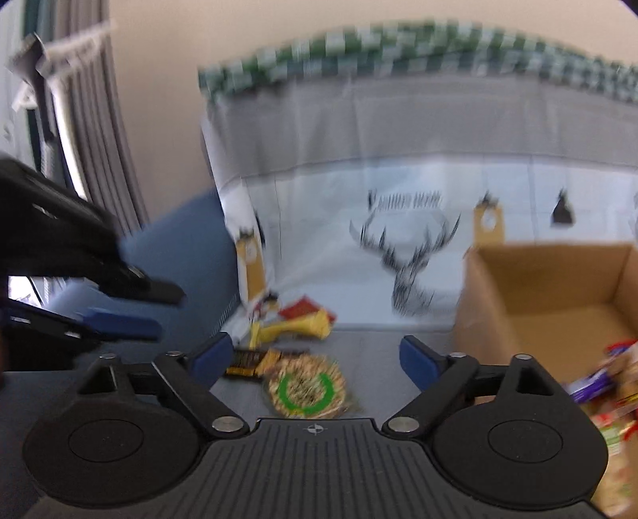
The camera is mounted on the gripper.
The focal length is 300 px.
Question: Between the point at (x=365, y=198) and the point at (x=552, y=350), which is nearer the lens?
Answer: the point at (x=552, y=350)

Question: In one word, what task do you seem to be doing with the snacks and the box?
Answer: Packing

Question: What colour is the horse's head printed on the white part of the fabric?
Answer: It's a grey stag's head, not a horse's.

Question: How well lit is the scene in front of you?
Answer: Fairly evenly lit, with soft indoor light.

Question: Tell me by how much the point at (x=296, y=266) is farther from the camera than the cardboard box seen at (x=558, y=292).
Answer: ~231 mm

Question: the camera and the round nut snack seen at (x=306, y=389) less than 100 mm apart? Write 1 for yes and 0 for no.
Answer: 0

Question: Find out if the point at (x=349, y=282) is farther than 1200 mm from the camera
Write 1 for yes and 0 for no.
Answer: 0

